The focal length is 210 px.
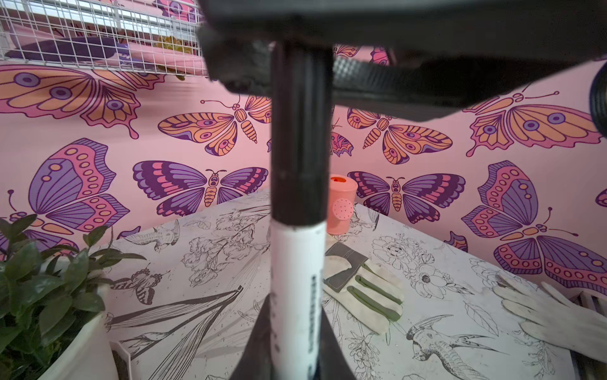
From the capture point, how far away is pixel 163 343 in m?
0.295

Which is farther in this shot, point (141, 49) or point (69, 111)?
point (69, 111)

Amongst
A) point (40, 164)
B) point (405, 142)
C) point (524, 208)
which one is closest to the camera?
point (40, 164)

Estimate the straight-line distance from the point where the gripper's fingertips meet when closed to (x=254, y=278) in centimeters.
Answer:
33.7

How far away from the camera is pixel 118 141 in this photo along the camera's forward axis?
1.411 feet

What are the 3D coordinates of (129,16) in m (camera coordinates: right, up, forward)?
(-0.273, 0.266, 0.359)

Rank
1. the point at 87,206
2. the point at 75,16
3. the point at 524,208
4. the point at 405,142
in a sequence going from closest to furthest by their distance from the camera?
the point at 75,16, the point at 87,206, the point at 524,208, the point at 405,142

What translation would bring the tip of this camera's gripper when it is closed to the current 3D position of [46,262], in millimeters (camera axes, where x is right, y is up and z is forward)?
(-227, -16, 104)

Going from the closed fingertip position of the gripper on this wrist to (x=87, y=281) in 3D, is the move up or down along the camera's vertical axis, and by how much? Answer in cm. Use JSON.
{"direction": "down", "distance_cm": 2.2}

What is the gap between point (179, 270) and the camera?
0.406m

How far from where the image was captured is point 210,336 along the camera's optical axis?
307 millimetres

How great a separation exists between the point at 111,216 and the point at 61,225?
74 millimetres

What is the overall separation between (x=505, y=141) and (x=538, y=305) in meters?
0.301

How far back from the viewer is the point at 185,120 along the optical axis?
507mm

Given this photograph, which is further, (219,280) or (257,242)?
(257,242)

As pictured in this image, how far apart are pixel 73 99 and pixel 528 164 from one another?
0.880 m

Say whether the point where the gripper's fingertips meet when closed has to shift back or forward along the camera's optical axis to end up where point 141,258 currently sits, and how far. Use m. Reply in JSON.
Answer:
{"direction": "forward", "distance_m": 0.109}

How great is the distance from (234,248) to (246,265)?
0.189ft

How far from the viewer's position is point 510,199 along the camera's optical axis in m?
0.476

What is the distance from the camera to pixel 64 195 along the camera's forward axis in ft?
1.304

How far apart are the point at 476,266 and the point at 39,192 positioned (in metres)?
0.876

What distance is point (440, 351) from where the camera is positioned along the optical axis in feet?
1.032

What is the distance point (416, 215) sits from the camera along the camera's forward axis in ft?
2.053

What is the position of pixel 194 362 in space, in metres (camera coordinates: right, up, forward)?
(-0.127, -0.216, 0.279)

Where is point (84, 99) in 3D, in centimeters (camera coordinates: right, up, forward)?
(-36.9, 14.3, 37.9)

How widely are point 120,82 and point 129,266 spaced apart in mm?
329

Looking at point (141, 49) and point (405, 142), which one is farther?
point (405, 142)
